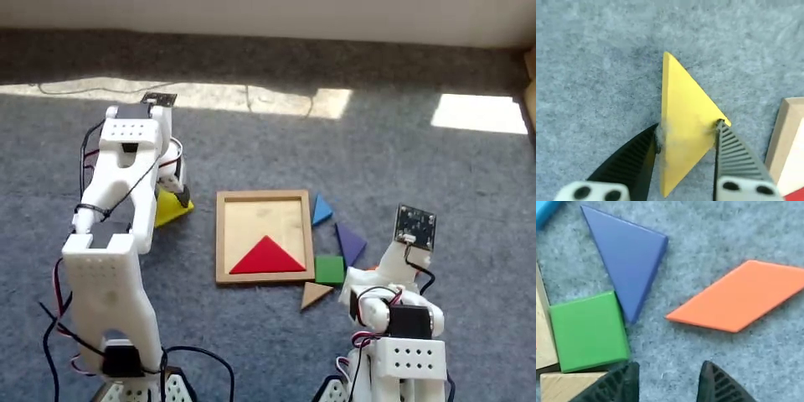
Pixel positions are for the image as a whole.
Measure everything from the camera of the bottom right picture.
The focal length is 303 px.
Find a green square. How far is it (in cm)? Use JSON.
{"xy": [588, 331], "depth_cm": 15.6}
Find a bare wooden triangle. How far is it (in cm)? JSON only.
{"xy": [565, 393], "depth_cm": 15.7}
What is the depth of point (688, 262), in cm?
16.0
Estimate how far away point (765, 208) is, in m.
0.16
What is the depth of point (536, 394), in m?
0.17
